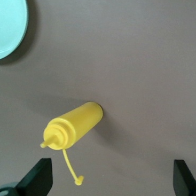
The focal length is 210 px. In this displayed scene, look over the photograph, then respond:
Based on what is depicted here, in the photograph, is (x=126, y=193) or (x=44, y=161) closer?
(x=44, y=161)

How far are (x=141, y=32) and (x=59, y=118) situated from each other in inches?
8.50

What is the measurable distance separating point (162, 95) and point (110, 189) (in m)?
0.237

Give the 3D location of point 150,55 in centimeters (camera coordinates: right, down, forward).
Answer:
(10.0, -8.0, 38.1)

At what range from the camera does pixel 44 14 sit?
43.7cm

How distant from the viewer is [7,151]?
1.744 feet

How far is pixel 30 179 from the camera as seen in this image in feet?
0.423

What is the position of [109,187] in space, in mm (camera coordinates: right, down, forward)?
(27, 195, 461)

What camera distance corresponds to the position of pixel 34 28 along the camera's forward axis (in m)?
0.450

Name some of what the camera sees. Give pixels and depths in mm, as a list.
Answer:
- yellow squeeze bottle (75,125): 316 mm

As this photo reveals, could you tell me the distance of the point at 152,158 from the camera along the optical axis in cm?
41.6

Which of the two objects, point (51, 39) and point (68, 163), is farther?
point (51, 39)

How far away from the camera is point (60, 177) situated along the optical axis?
498 mm

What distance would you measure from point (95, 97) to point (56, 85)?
8.9cm

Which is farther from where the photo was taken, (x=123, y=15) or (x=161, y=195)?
(x=161, y=195)

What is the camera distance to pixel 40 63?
46.0 centimetres

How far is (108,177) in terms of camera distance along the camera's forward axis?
17.98 inches

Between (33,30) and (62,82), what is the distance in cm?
12.6
